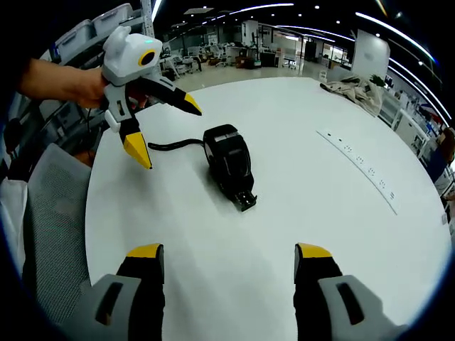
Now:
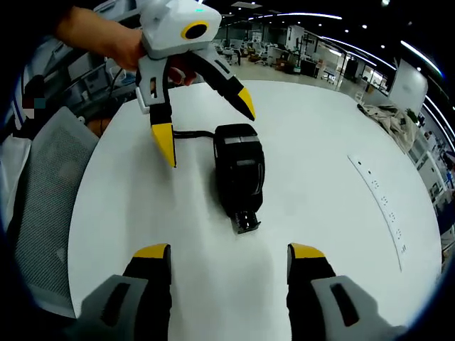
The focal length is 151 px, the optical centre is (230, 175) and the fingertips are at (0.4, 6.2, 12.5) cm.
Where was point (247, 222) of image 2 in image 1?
[246, 200]
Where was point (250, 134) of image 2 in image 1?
[232, 131]
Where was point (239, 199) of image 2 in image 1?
[235, 183]
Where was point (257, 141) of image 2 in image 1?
[238, 134]
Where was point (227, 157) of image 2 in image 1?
[218, 153]
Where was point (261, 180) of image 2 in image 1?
[248, 163]
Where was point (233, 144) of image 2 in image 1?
[221, 141]
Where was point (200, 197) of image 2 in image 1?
[202, 192]
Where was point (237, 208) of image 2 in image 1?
[235, 191]
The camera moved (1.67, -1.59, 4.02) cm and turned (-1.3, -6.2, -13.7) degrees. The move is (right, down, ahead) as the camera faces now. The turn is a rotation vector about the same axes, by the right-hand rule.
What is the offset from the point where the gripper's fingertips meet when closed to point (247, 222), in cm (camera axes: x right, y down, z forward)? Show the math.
Match in image 1: (246, 200)
Lens distortion: too large to triangulate
Estimated depth ≈ 15.8 cm
Right of the camera ≈ 1.8 cm
Down from the camera ≈ 5.2 cm
Offset = (right, down, depth) - fingertips = (1.8, 5.2, 15.8) - (0.4, 6.2, 12.5) = (1.4, -1.0, 3.3) cm
Between the fingers? no
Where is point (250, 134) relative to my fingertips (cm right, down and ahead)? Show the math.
Match in image 1: (232, 131)
Lens distortion: small
Without the rotation = (232, 131) rotated by (1.3, 6.2, 13.7) degrees = (259, 131)
Disparity in x = 259 - 250 = 9 px, too small to triangulate
Estimated depth ≈ 14.0 cm
Right of the camera = (x - centre x) × depth / focal length = (250 - 230) × 14.0 / 151 = 1.9 cm
Down from the camera = (y - centre y) × depth / focal length = (134 - 175) × 14.0 / 151 = -3.8 cm
Offset = (right, down, depth) - fingertips = (1.9, -3.8, 14.0) - (0.4, 6.2, 12.5) = (1.5, -10.0, 1.5) cm
Between the fingers? no
